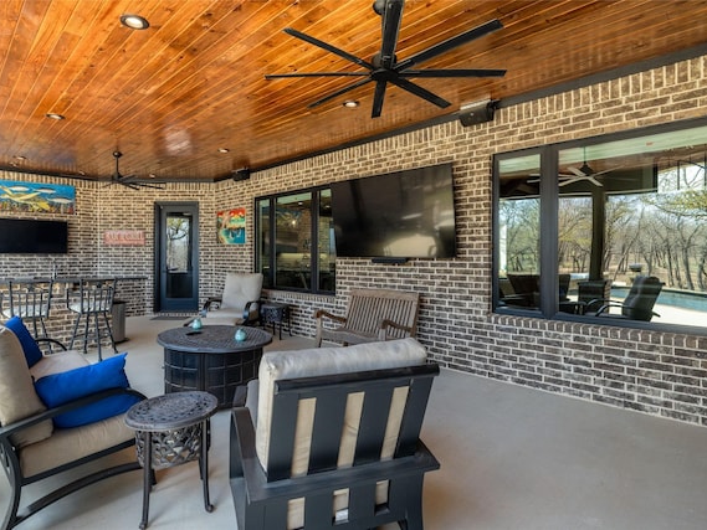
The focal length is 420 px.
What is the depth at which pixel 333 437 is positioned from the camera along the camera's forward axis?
162 centimetres

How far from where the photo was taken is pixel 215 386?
3.39m

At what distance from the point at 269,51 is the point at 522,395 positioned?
3.72 meters

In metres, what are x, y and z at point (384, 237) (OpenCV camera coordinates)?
(0.39, -0.35, 5.31)

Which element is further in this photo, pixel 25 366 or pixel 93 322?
pixel 93 322

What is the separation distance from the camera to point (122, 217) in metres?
8.36

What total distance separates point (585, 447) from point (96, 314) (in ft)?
17.2

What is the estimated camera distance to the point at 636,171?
12.5ft

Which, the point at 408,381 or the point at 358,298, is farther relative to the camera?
the point at 358,298

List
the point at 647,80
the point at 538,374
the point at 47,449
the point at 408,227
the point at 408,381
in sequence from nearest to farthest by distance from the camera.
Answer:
the point at 408,381 → the point at 47,449 → the point at 647,80 → the point at 538,374 → the point at 408,227

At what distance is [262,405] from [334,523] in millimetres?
614

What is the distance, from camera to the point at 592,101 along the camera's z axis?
3.79 m

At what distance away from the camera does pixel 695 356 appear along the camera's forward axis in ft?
11.0

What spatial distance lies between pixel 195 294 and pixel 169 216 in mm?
1754

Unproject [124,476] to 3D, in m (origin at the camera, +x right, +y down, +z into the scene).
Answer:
(-1.33, 1.23, 2.36)

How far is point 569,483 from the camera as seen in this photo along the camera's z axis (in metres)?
2.46

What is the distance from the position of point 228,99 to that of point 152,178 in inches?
196

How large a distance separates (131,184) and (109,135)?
1853 millimetres

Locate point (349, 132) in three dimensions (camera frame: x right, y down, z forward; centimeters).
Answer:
(-5, -172, 538)

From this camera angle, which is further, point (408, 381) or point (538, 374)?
point (538, 374)

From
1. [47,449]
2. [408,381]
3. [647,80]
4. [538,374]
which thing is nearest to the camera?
[408,381]

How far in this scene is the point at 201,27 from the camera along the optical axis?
2.83 metres

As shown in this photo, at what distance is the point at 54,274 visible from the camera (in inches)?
277
